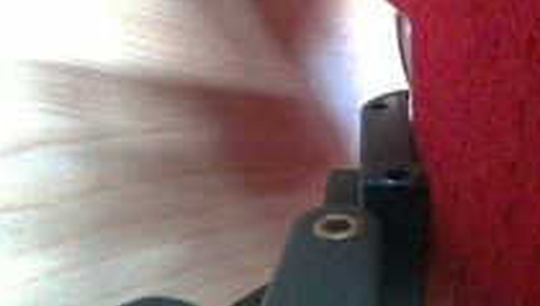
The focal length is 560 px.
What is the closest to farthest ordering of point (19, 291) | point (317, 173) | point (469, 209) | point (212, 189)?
1. point (469, 209)
2. point (19, 291)
3. point (212, 189)
4. point (317, 173)

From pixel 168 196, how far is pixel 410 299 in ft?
0.270

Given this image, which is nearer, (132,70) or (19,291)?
(19,291)

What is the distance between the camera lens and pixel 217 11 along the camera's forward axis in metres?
0.187

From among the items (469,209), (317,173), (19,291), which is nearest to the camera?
(469,209)

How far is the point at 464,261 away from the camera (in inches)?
2.91

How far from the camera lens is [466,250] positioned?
0.073m

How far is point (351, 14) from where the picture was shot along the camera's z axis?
0.222m

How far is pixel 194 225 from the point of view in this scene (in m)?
0.158

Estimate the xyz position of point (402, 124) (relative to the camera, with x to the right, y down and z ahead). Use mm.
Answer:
(26, -6, 107)

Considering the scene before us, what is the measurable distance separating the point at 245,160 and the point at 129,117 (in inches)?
1.38

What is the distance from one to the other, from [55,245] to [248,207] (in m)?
0.051

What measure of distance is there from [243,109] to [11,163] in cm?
6.4

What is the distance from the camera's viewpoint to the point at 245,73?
0.605 ft

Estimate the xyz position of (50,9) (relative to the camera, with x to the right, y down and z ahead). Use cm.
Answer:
(-5.7, -3.8, 15.9)

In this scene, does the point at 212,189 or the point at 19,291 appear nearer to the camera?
the point at 19,291

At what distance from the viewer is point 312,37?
0.205 m

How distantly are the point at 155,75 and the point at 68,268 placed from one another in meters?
0.057

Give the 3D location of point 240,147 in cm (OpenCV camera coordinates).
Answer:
(-0.8, -0.2, 17.3)

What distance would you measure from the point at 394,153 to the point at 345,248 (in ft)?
0.086

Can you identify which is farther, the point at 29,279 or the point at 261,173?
the point at 261,173

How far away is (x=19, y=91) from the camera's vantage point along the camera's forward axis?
0.148 meters

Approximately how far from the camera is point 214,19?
0.186 meters
